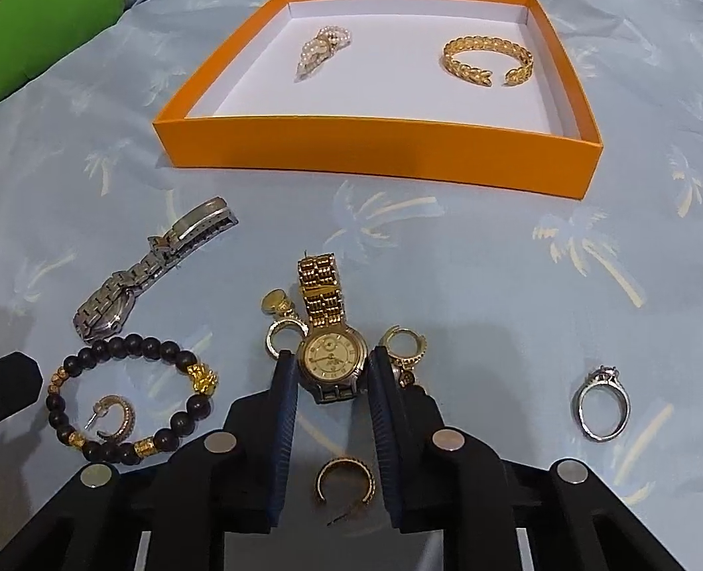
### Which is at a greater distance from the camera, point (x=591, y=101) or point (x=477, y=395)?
Point (x=591, y=101).

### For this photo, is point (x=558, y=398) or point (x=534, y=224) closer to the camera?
Point (x=558, y=398).

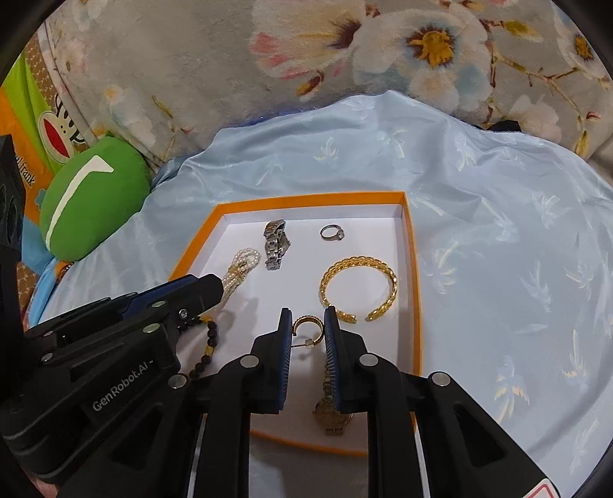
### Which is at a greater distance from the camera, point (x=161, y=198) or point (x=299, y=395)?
Point (x=161, y=198).

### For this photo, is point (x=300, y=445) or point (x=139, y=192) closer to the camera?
Point (x=300, y=445).

